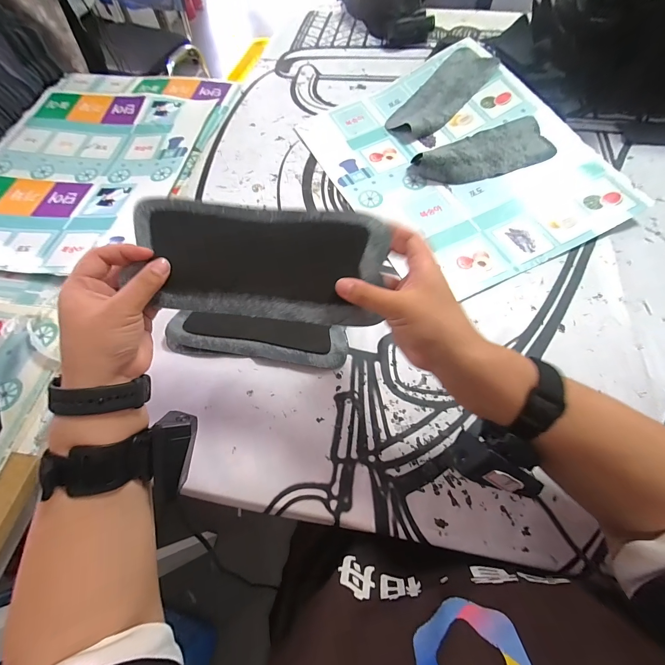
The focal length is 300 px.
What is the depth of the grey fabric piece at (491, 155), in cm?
51.7
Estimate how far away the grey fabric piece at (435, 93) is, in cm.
57.7
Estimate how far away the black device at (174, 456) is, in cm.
26.8
